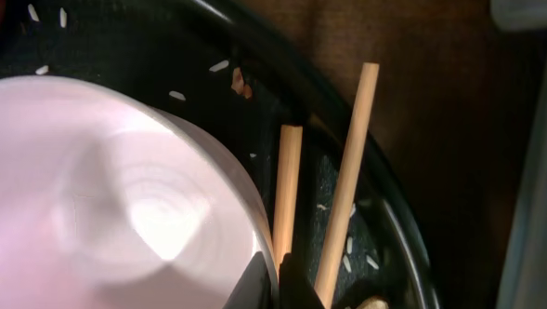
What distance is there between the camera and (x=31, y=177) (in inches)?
4.28

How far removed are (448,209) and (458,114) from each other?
37 millimetres

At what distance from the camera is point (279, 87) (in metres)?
0.110

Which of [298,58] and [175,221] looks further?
[175,221]

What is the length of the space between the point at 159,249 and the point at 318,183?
0.243 ft

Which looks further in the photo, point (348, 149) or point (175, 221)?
point (175, 221)

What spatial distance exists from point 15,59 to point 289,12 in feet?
0.369

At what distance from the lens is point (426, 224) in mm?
118

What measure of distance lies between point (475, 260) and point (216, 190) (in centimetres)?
10.6

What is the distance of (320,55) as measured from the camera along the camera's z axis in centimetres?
11.1

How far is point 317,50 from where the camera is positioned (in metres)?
0.111

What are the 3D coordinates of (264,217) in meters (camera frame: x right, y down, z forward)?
(-0.004, 0.024, 0.117)

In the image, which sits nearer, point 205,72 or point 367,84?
point 367,84

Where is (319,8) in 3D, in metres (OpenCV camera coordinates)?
(0.017, -0.052, 0.108)

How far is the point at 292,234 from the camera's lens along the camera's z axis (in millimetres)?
120

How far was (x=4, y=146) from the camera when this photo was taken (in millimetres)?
96

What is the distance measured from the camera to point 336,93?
102 millimetres

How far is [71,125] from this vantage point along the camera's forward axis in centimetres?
10.5

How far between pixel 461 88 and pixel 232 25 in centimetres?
8.3

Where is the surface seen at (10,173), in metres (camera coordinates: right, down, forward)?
(-0.091, 0.007, 0.103)

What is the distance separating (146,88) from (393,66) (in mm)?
93
